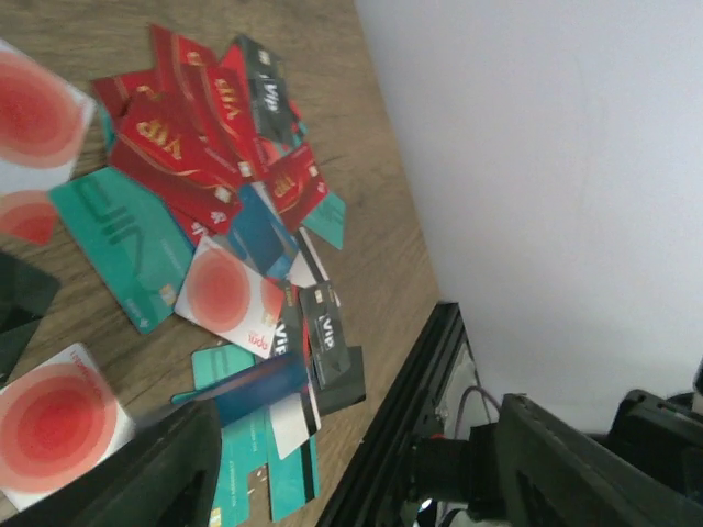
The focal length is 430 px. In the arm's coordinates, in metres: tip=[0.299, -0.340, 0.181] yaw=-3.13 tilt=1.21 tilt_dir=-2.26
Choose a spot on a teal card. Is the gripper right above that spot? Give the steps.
Teal card: at (133, 242)
Going straight down, the gripper lands at: (7, 428)
Error right in the picture ~ 0.034 m
Error up in the picture ~ 0.096 m
Picture right, in the arm's axes = (cos(yaw), sin(yaw)) = (cos(-3.13), sin(-3.13)) = (-1.000, -0.012)
Picture up, in the arm's axes = (-sin(yaw), cos(yaw)) = (0.012, -1.000)
Move = error right * picture right + error up * picture up = 0.034 * (-1.000, -0.012) + 0.096 * (0.012, -1.000) = (-0.033, -0.096) m
Target = tip + move = (0.299, -0.340) + (-0.033, -0.096) = (0.266, -0.436) m
Length of the move = sqrt((-0.033)**2 + (-0.096)**2) = 0.102 m
Lined up (within 0.02 m)? 0.102 >= 0.02, so no
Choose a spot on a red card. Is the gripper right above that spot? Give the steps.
Red card: at (297, 187)
Going straight down, the gripper lands at: (7, 428)
Error right in the picture ~ 0.169 m
Error up in the picture ~ 0.198 m
Picture right, in the arm's axes = (cos(yaw), sin(yaw)) = (cos(-3.13), sin(-3.13)) = (-1.000, -0.012)
Picture up, in the arm's axes = (-sin(yaw), cos(yaw)) = (0.012, -1.000)
Move = error right * picture right + error up * picture up = 0.169 * (-1.000, -0.012) + 0.198 * (0.012, -1.000) = (-0.167, -0.200) m
Target = tip + move = (0.299, -0.340) + (-0.167, -0.200) = (0.132, -0.540) m
Length of the move = sqrt((-0.167)**2 + (-0.200)**2) = 0.261 m
Lined up (within 0.02 m)? 0.261 >= 0.02, so no
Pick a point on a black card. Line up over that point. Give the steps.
Black card: at (319, 301)
Going straight down, the gripper lands at: (7, 428)
Error right in the picture ~ 0.211 m
Error up in the picture ~ 0.106 m
Picture right, in the arm's axes = (cos(yaw), sin(yaw)) = (cos(-3.13), sin(-3.13)) = (-1.000, -0.012)
Picture up, in the arm's axes = (-sin(yaw), cos(yaw)) = (0.012, -1.000)
Move = error right * picture right + error up * picture up = 0.211 * (-1.000, -0.012) + 0.106 * (0.012, -1.000) = (-0.210, -0.109) m
Target = tip + move = (0.299, -0.340) + (-0.210, -0.109) = (0.089, -0.449) m
Length of the move = sqrt((-0.210)**2 + (-0.109)**2) = 0.237 m
Lined up already (within 0.02 m)? 0.237 >= 0.02, so no
